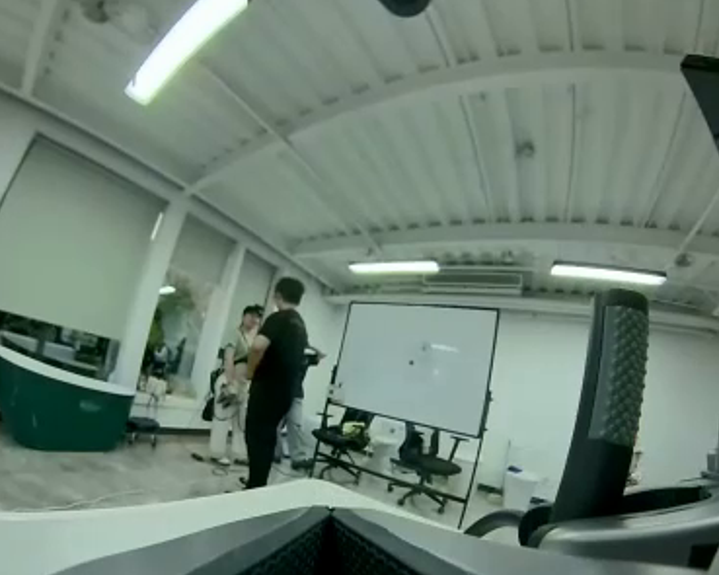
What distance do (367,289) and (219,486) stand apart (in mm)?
3484

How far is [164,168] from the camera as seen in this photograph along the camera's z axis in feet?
8.51

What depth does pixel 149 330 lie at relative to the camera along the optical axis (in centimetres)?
256.2

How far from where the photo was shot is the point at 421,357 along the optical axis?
2050 millimetres

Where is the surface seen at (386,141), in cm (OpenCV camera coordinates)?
(22.4, -115.9, 233.6)

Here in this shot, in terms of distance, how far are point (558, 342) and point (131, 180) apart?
5237 mm

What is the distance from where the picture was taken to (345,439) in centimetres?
266.9

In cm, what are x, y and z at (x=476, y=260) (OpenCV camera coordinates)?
(145.1, -37.3, 368.3)

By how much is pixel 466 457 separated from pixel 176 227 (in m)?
4.28

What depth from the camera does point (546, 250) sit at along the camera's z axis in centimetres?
307.7

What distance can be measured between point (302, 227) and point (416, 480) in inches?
132.17

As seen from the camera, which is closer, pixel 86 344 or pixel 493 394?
pixel 86 344

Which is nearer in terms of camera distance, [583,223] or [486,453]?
[583,223]

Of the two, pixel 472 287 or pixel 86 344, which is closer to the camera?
pixel 86 344

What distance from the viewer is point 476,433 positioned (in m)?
1.67

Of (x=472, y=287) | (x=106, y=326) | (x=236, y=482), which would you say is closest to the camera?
(x=236, y=482)

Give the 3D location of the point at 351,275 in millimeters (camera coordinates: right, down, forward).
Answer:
(-119, -187, 4676)

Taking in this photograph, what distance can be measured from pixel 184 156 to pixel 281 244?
165.9 cm

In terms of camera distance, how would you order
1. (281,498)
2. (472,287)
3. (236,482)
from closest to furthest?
(281,498) < (236,482) < (472,287)

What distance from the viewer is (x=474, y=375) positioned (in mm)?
1844

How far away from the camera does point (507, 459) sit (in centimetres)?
313.3

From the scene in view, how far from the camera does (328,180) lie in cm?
288.1

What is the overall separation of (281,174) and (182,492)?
9.467ft
